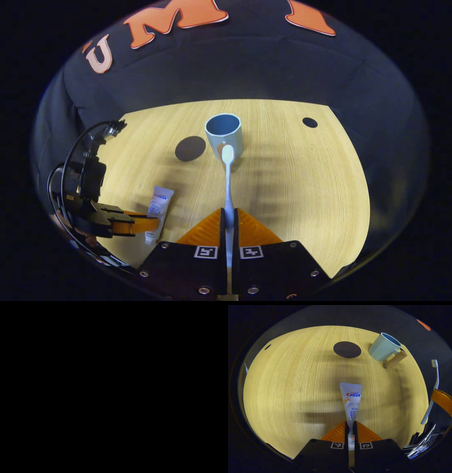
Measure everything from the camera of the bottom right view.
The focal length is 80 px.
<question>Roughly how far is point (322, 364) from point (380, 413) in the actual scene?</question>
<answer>The 3D distance between point (322, 364) and point (380, 413) comes to 22.6 centimeters.</answer>
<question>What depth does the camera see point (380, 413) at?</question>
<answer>The distance from the camera to point (380, 413) is 17.6 centimeters.</answer>
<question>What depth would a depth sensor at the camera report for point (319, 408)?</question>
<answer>Relative to the camera, point (319, 408) sits at a depth of 16.6 centimeters.</answer>
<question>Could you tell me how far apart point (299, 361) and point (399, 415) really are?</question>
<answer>As the crow flies, point (299, 361) to point (399, 415) is 38.2 centimeters.</answer>
